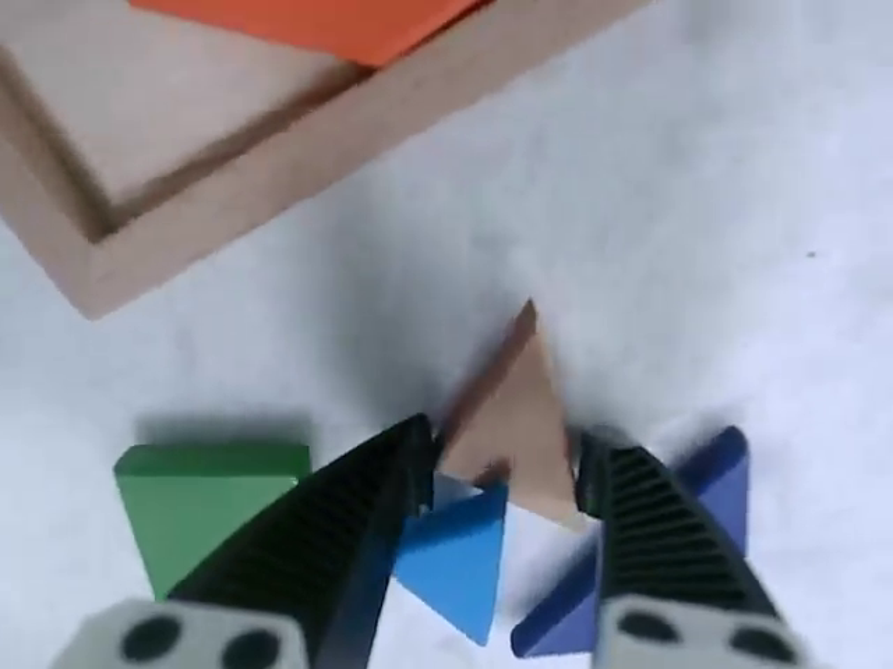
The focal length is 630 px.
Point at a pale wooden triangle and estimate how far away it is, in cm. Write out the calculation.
Location: (523, 404)
Opposite edges: (444, 438), (565, 415)
Size in the image = √((565 - 444)² + (438 - 415)²) = 123 px
Physical size ≈ 2.2 cm
Depth = focal length · physical size / size in the image = 630 · 2.2 / 123 = 11.3 cm
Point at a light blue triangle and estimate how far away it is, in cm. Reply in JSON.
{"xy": [454, 551], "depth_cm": 11.2}
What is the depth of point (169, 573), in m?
0.118
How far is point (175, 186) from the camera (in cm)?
9.4
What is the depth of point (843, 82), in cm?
9.2
